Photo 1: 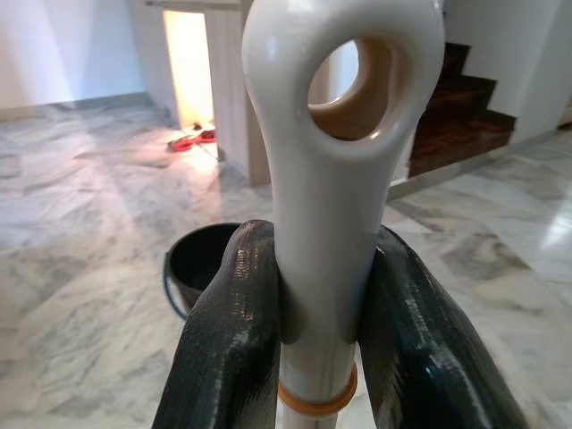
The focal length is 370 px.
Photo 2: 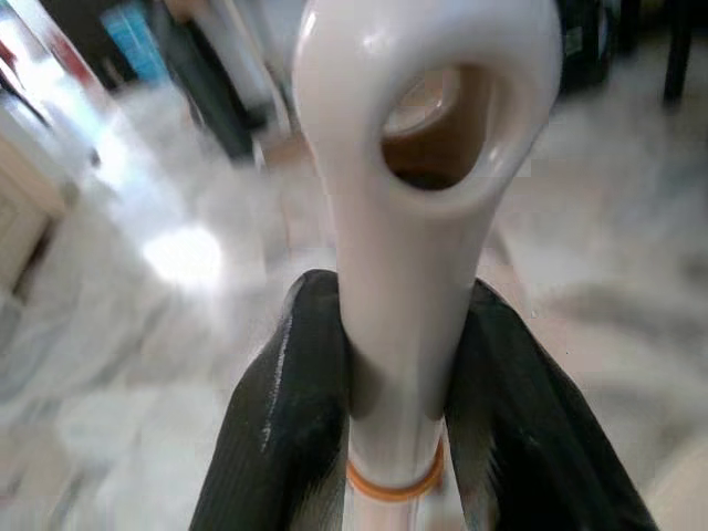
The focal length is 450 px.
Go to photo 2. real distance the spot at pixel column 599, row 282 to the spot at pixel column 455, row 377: 101 centimetres
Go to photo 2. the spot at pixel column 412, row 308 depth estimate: 7 centimetres
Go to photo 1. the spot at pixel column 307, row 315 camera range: 8 centimetres
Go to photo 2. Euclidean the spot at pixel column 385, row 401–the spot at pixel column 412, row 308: 2 centimetres
